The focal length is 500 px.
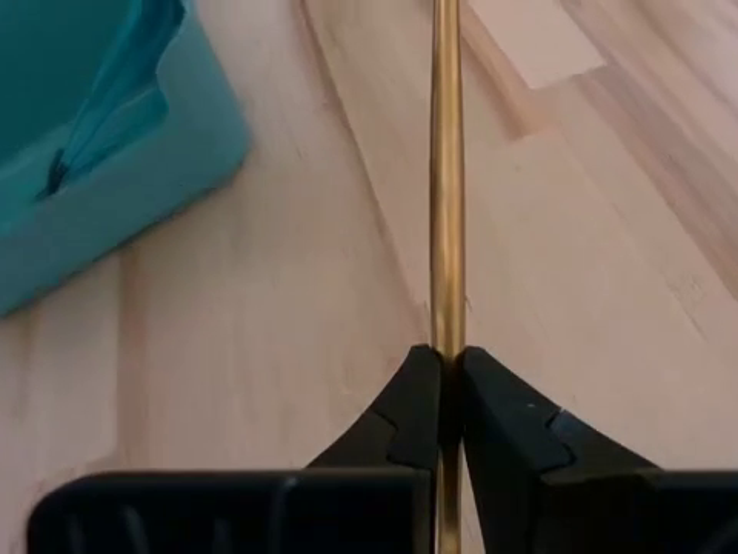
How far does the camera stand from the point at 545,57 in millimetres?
258

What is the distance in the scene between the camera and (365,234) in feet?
0.765

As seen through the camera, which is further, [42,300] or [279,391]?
[42,300]

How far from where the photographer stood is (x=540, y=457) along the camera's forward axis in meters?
0.061

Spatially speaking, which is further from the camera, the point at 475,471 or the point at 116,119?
the point at 116,119

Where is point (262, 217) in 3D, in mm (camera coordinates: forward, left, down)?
(257, 54, -30)

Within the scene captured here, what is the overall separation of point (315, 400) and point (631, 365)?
4.72 inches

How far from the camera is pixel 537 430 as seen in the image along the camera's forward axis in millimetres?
67

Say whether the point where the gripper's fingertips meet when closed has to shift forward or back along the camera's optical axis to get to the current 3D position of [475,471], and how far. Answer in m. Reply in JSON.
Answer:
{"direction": "back", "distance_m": 0.018}

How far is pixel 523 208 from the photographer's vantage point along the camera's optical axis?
0.216m

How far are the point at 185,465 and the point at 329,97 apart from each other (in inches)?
8.03

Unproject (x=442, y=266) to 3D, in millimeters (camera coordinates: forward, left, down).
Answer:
(106, -16, -2)

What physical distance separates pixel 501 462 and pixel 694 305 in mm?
143

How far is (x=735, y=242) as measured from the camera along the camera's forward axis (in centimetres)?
18.1

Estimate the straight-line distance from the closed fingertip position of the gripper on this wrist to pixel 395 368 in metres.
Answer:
0.091

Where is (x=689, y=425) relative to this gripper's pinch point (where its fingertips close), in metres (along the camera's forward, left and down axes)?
(0.049, -0.088, 0.030)

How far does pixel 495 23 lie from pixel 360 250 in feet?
0.534

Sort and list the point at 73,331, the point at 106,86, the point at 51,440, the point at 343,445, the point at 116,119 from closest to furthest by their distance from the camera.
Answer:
the point at 343,445, the point at 51,440, the point at 73,331, the point at 106,86, the point at 116,119

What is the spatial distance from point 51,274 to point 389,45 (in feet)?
0.729

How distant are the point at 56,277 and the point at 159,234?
0.173ft

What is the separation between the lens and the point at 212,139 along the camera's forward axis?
248 mm

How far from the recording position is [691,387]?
6.38 inches

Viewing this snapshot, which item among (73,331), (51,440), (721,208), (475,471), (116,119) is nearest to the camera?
(475,471)

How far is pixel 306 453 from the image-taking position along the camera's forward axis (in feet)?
0.624

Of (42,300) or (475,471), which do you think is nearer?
(475,471)

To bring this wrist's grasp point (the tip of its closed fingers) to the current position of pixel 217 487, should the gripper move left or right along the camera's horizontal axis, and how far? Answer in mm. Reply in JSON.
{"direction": "left", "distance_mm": 29}

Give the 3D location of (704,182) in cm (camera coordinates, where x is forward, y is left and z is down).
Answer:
(19.7, -14.1, -4.0)
